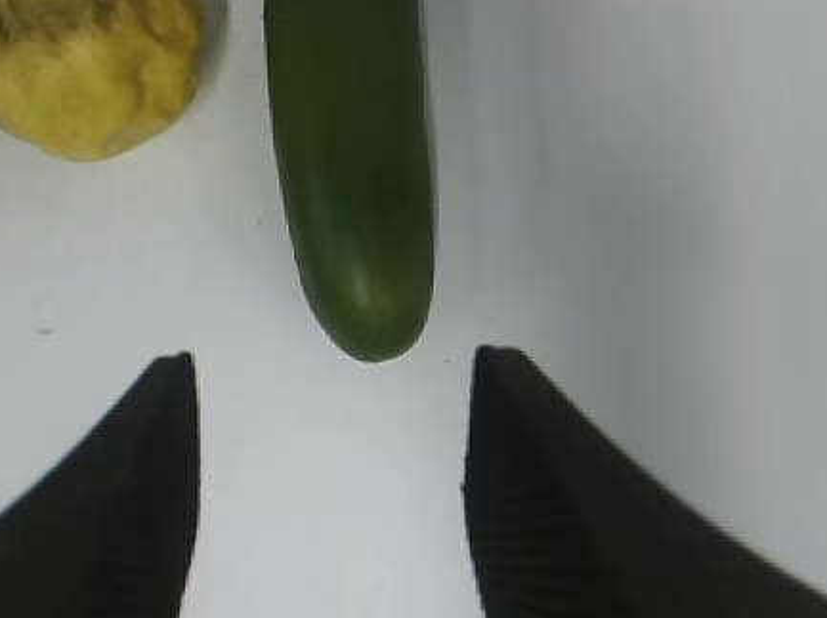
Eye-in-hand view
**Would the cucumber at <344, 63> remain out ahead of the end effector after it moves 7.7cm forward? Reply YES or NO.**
YES

